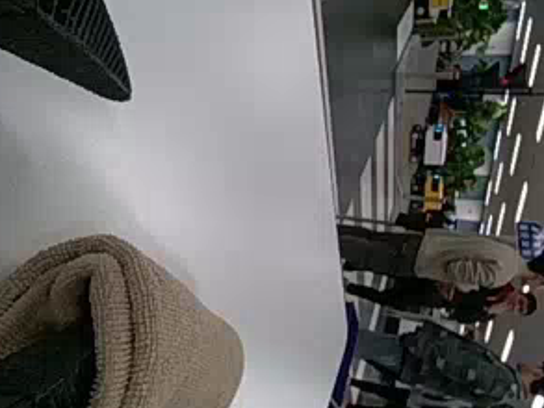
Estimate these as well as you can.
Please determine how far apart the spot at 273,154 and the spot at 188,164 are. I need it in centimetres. 14 centimeters
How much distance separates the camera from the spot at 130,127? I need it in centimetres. 24 centimeters
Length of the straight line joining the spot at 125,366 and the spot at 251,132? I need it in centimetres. 26 centimeters
